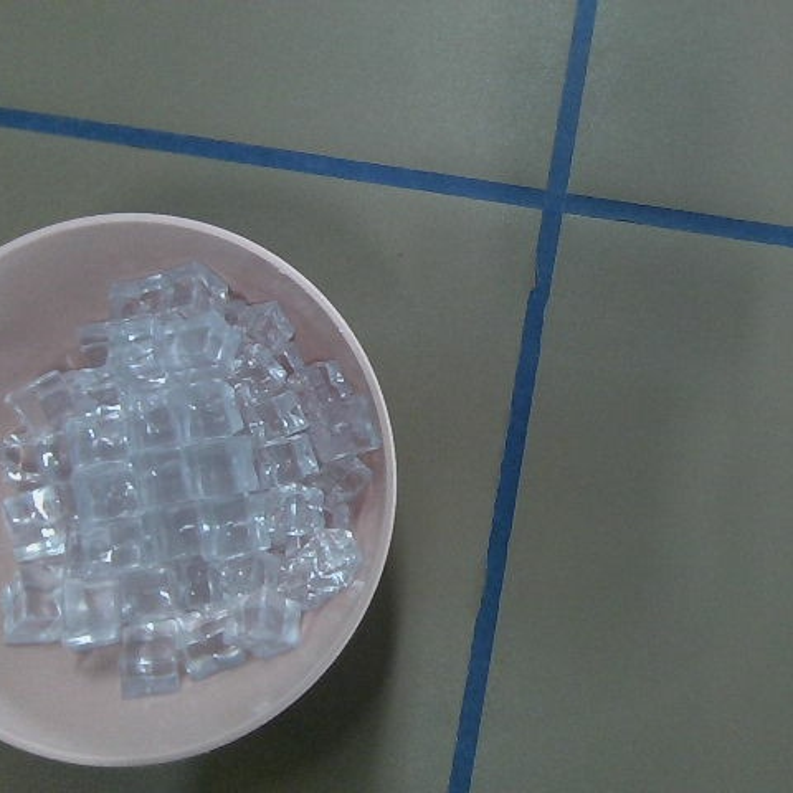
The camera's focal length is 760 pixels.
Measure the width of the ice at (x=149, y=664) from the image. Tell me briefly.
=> Probably around 2.3 cm.
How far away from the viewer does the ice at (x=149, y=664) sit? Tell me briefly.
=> Somewhere near 31.7 cm.
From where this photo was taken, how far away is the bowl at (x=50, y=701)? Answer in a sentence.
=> The depth is 30.0 cm.
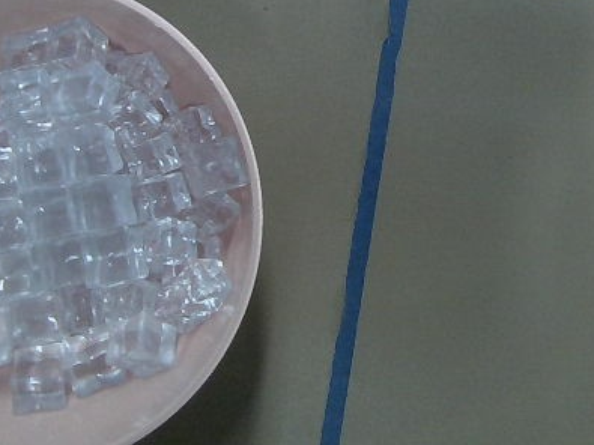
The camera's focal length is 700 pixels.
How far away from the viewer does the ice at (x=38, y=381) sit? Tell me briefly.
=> Somewhere near 31.7 cm.
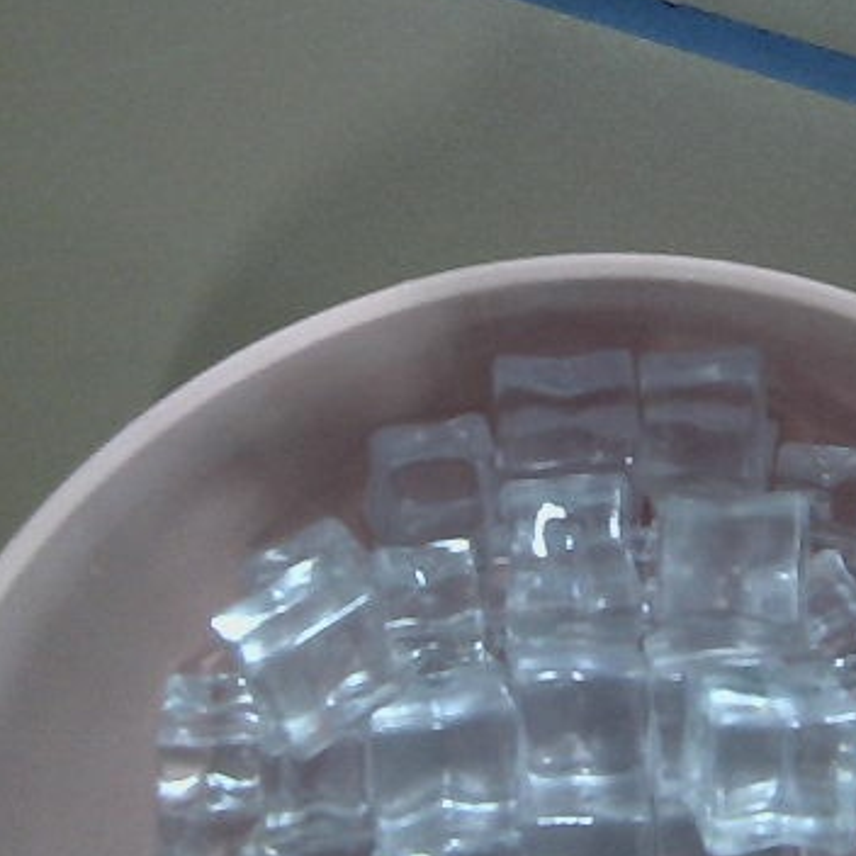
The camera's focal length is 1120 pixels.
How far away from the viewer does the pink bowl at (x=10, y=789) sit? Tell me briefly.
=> Somewhere near 16.7 cm.
